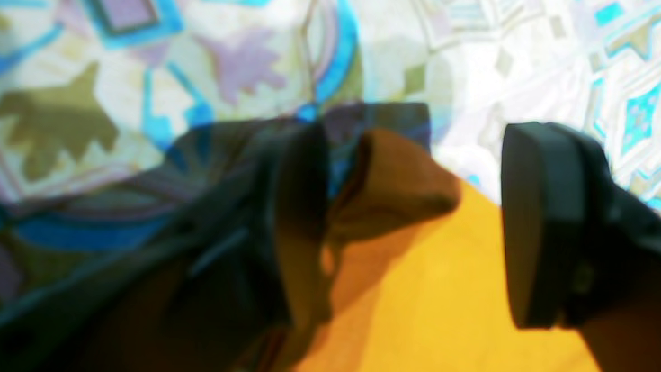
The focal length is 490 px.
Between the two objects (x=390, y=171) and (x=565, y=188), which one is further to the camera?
(x=390, y=171)

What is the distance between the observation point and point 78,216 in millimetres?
104

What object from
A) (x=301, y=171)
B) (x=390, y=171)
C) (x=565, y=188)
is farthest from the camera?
(x=390, y=171)

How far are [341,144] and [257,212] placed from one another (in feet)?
0.149

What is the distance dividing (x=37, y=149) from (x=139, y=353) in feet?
0.155

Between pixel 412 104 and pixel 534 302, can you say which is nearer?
pixel 534 302

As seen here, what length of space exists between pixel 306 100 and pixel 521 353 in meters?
0.123

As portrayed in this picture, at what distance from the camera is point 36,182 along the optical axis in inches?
3.92

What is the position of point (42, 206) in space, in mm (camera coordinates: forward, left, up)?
(101, 51, -4)

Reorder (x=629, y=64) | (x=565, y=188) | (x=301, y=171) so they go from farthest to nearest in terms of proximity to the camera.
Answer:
(x=629, y=64) > (x=301, y=171) > (x=565, y=188)

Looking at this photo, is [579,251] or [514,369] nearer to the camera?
[579,251]

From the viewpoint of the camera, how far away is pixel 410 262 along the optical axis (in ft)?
0.447

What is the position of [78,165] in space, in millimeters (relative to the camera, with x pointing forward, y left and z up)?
(102, 46, 4)

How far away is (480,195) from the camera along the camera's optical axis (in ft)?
0.496

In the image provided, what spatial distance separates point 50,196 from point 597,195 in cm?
9.8

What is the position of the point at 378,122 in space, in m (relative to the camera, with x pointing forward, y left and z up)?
(0.130, -0.013, 0.017)

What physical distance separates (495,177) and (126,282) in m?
0.117

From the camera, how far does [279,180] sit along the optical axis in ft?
0.295

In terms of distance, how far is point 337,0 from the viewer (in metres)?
0.117

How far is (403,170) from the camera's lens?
12.8 centimetres

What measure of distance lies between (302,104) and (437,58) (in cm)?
4.3

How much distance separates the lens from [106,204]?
105 millimetres

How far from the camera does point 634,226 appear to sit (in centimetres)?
7.2
